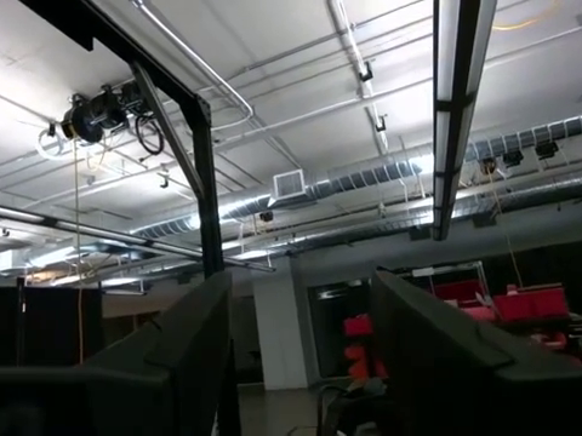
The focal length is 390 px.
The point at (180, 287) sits 5.19 m from the camera.
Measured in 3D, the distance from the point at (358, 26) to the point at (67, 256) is 4.38 m.
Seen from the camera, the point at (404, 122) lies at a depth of 3.80 m.
